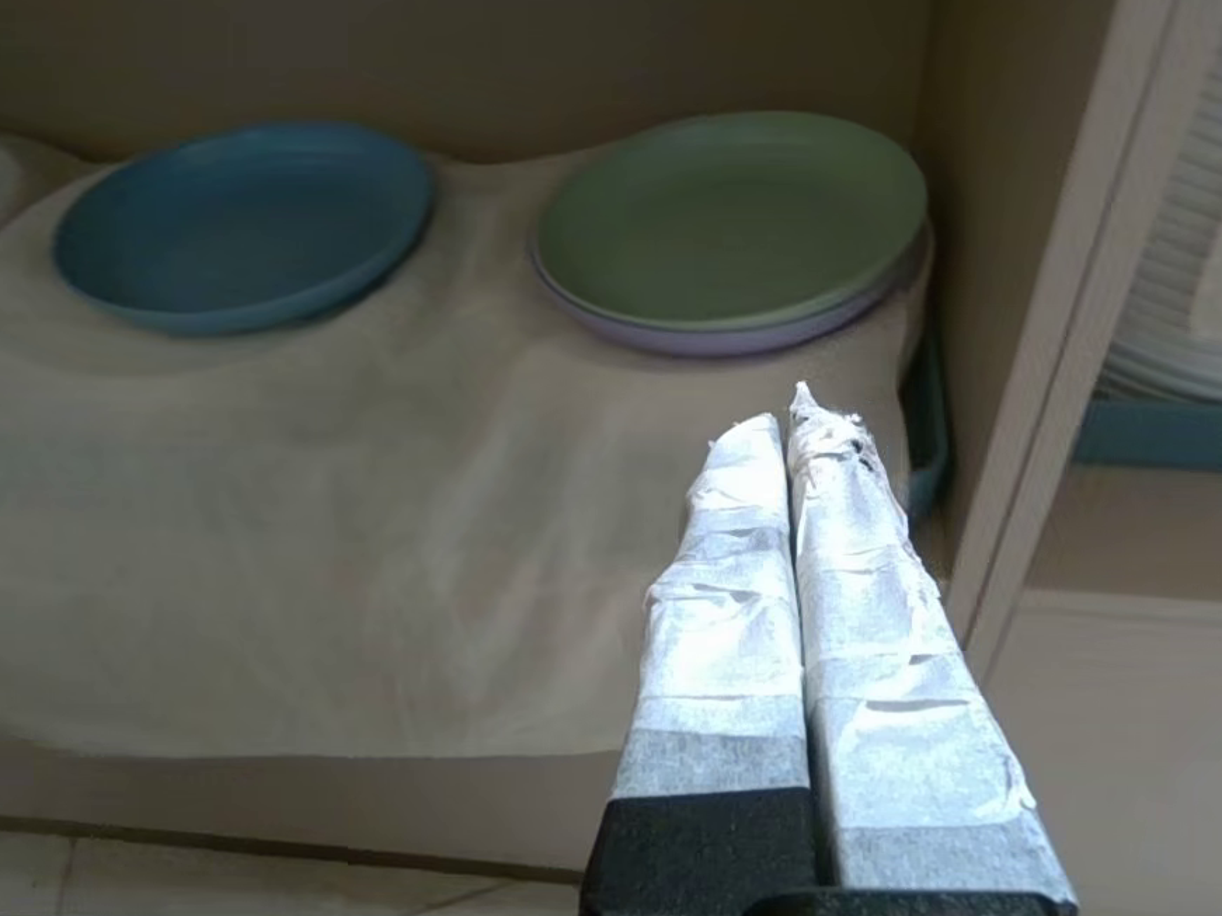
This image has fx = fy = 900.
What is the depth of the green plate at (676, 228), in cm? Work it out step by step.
True size ~ 19.7 cm
Opposite edges: (535, 246), (925, 197)
Apparent size = sqrt((925 - 535)**2 + (246 - 197)**2) = 393 px
Distance = focal length * true size / apparent size = 900 * 19.7 / 393 = 45.1 cm
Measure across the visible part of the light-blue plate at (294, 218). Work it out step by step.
True size ~ 19.9 cm
Opposite edges: (60, 274), (433, 186)
Apparent size = sqrt((433 - 60)**2 + (274 - 186)**2) = 383 px
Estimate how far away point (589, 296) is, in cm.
43.5
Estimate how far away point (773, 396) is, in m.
0.40
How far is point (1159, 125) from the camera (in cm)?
27.6
